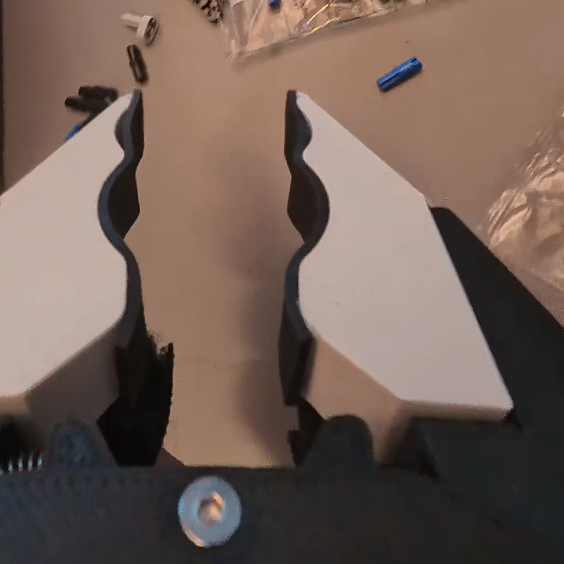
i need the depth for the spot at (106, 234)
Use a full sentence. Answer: The spot at (106, 234) is at a depth of 3.3 inches.
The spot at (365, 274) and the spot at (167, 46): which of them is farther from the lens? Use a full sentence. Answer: When the spot at (365, 274) and the spot at (167, 46) are compared by camera distance, the farther is the spot at (167, 46).
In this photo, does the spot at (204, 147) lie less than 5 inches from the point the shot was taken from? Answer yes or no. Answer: No
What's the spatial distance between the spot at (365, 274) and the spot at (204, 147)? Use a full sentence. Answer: The estimated distance from the spot at (204, 147) to the spot at (365, 274) is 5.1 inches.
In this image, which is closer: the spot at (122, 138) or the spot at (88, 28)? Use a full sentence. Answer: Of the spot at (122, 138) and the spot at (88, 28), the camera is closer to the spot at (122, 138).
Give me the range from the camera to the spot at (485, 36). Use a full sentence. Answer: The distance from the camera to the spot at (485, 36) comes out to 6.8 inches.
